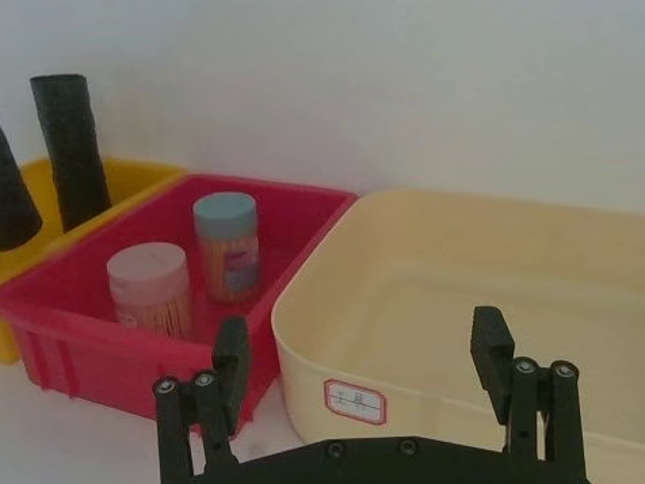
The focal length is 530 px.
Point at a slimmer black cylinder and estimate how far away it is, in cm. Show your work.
Pixel: (73, 145)
Edges: (49, 154), (96, 144)
Size in the image = sqrt((96 - 49)^2 + (154 - 144)^2) = 48 px
Actual size ≈ 4.0 cm
Depth = focal length * actual size / size in the image = 530 * 4.0 / 48 = 44.2 cm
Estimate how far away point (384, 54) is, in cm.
43.3
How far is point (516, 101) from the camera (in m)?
0.415
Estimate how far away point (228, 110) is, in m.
0.500
